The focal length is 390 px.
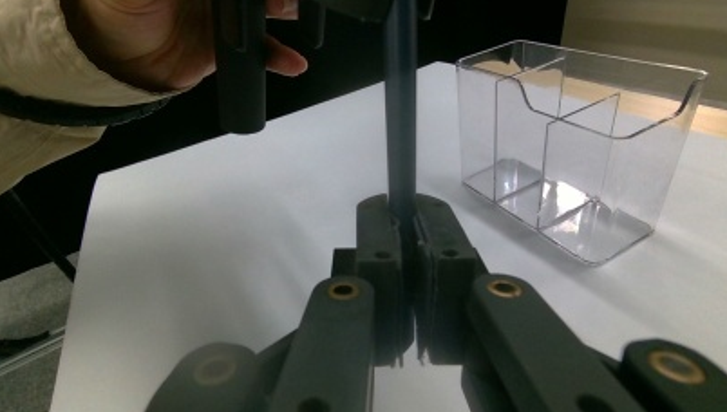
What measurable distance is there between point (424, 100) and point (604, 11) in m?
1.243

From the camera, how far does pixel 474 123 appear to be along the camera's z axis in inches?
10.88

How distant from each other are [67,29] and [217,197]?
21.8cm

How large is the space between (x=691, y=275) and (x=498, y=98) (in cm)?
14.7

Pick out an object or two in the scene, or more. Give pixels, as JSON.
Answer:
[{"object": "clear plastic container", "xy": [604, 105]}]

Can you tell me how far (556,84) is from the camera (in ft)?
0.861

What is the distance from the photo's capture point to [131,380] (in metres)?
0.224

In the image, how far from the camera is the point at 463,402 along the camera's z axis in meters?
0.184

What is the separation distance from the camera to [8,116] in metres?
0.207

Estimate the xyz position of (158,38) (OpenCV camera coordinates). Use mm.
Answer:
(-96, -78, 183)

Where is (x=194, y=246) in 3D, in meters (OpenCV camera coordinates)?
(-0.137, 0.033, 0.318)

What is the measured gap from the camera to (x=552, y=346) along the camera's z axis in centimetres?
5.3

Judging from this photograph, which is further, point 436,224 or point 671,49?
point 671,49

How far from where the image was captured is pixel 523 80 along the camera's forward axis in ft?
0.852

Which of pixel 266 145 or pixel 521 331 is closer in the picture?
pixel 521 331

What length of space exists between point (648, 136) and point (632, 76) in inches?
2.14

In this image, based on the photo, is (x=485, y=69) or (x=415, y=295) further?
(x=485, y=69)

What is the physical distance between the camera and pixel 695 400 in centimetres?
4.5
